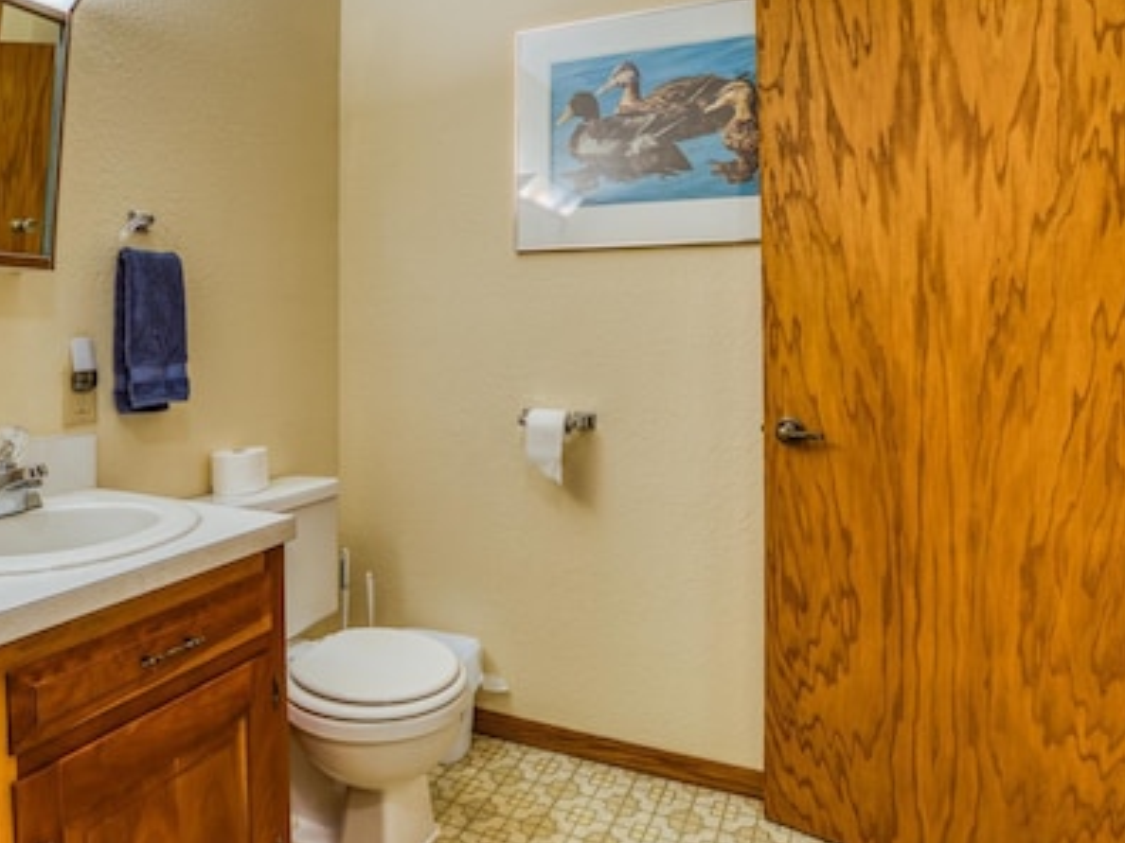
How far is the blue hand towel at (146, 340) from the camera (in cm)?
168.2
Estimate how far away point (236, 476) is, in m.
1.877
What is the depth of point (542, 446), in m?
2.010
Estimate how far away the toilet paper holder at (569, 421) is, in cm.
205.1
